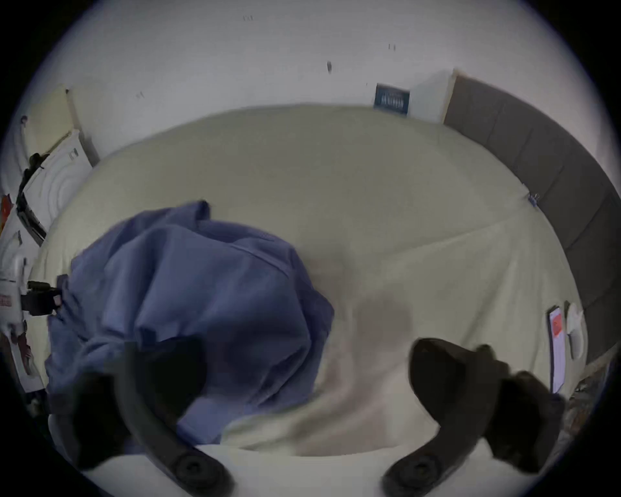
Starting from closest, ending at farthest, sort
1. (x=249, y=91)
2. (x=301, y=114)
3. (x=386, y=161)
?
(x=386, y=161)
(x=301, y=114)
(x=249, y=91)

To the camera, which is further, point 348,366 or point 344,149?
point 344,149

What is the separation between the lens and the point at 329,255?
0.168 meters

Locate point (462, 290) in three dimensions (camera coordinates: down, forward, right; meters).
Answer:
(0.040, 0.138, 0.149)

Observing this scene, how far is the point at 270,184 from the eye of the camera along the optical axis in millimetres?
238

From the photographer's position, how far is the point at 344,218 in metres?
0.194

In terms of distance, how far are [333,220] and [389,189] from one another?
102mm

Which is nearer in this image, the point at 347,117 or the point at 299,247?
the point at 299,247

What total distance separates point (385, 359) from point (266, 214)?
18.4cm

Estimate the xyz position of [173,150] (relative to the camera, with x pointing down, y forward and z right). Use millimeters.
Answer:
(-305, 413, -424)

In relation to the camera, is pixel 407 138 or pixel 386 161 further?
pixel 407 138

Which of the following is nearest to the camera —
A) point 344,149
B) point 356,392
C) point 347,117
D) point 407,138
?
point 356,392

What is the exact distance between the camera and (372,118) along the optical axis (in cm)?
46.9

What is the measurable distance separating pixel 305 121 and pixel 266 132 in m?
0.126

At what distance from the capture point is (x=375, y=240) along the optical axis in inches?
6.90

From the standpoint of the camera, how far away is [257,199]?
0.220m

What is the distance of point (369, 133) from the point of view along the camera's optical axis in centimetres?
36.3

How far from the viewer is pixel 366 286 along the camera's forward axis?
0.488 feet

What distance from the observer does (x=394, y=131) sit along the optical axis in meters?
0.381

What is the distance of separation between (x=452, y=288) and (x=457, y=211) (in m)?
0.125

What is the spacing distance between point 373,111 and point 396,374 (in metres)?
0.774

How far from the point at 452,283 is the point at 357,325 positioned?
10.6cm

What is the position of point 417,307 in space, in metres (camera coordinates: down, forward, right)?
(0.049, 0.134, 0.090)
